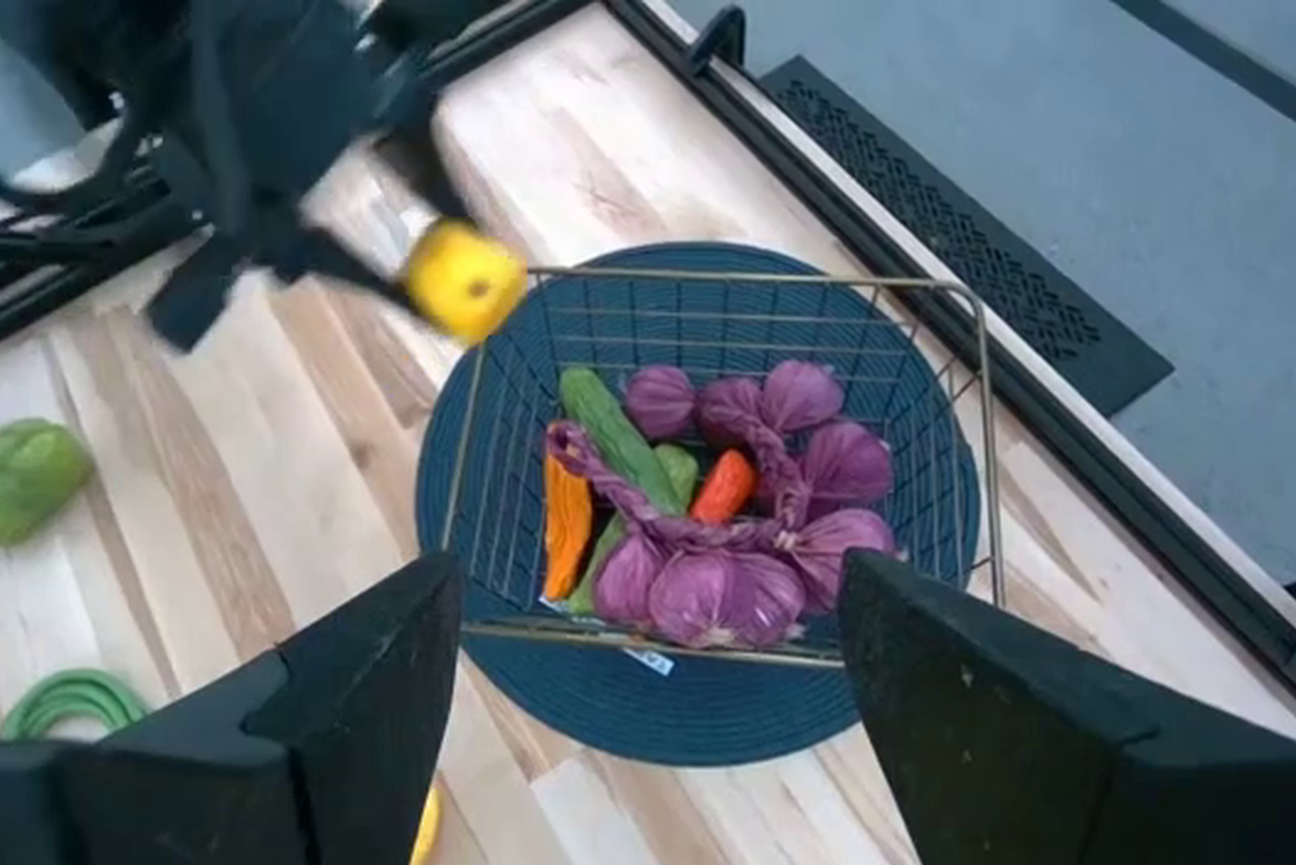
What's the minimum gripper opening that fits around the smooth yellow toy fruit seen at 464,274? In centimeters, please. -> roughly 4.7 cm
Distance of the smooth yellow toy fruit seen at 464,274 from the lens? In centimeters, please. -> Around 32.7 cm.
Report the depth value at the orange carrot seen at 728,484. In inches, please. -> It's 20.3 in away.
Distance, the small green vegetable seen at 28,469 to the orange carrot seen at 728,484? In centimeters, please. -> Roughly 50.3 cm.
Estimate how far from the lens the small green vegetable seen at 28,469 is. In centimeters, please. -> Somewhere near 57.7 cm.
